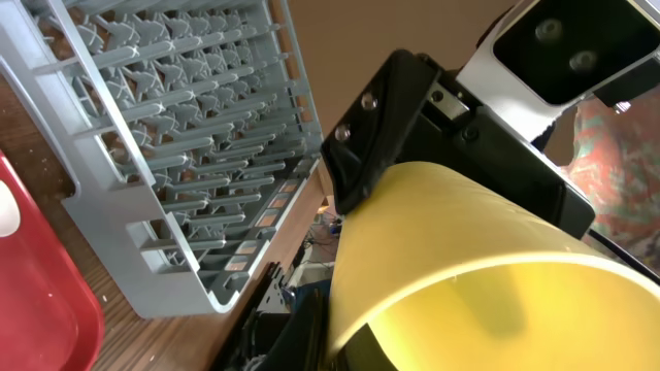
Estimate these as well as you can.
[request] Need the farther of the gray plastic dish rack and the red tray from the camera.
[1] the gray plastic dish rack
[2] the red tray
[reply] [1]
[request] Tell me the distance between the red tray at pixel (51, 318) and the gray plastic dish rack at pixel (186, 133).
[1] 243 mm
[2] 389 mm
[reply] [1]
